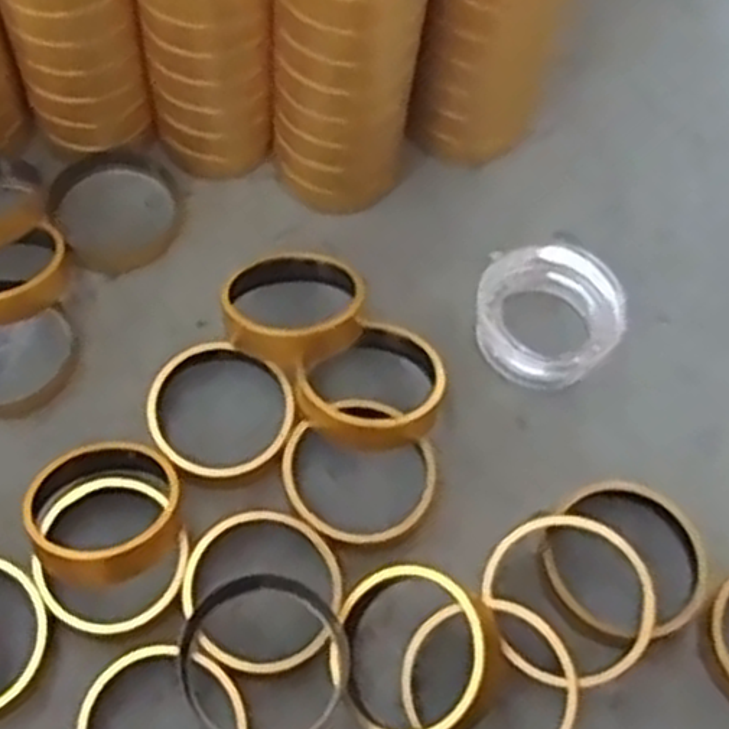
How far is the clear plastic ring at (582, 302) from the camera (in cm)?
51.7
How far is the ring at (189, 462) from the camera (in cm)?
49.9
